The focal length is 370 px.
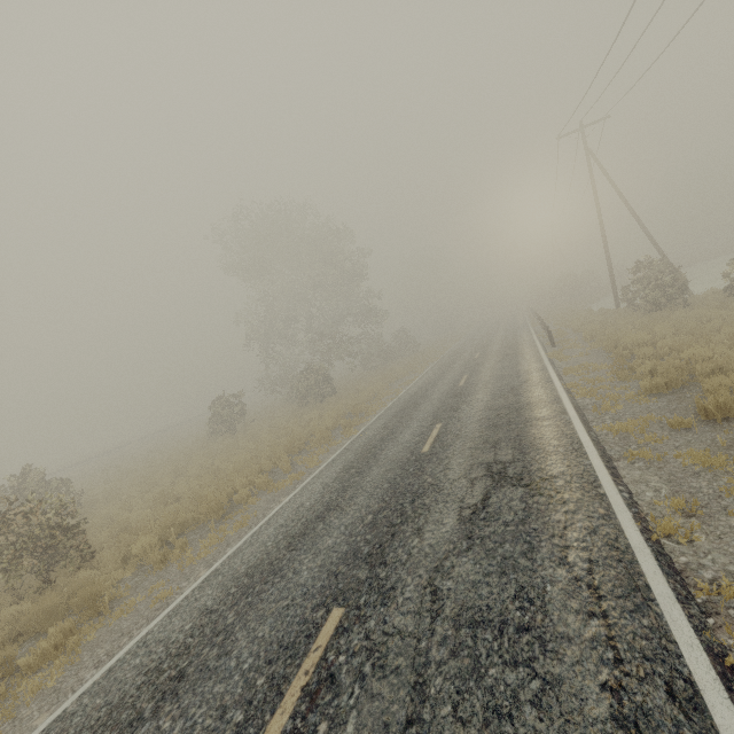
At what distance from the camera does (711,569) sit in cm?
396

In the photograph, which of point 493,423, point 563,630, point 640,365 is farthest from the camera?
point 640,365

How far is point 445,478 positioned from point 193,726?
210 inches

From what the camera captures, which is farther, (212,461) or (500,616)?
(212,461)

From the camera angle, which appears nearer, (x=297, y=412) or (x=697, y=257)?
(x=297, y=412)

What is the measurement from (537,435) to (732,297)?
49.6 ft

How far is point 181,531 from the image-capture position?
10.5 metres

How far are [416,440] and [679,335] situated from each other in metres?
10.5

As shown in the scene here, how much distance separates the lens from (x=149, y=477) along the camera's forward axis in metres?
17.5

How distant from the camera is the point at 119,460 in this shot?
3059 centimetres

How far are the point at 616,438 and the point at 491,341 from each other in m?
22.6

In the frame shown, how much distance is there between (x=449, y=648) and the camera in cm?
377

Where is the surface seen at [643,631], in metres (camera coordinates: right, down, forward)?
(2.56, 2.45, 3.39)

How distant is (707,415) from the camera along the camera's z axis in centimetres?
710

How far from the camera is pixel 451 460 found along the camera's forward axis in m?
8.47

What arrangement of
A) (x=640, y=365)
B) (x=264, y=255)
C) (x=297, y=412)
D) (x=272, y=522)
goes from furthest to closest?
(x=264, y=255)
(x=297, y=412)
(x=640, y=365)
(x=272, y=522)

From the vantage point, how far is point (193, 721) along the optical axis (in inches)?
153

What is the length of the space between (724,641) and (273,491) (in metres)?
10.2

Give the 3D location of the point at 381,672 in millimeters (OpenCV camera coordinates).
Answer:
(146, 3110, 3734)

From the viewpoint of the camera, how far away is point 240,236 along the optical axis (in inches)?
1337

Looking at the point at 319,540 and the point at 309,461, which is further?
the point at 309,461

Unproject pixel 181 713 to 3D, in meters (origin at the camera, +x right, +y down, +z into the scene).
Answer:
(-2.04, 3.81, 4.04)
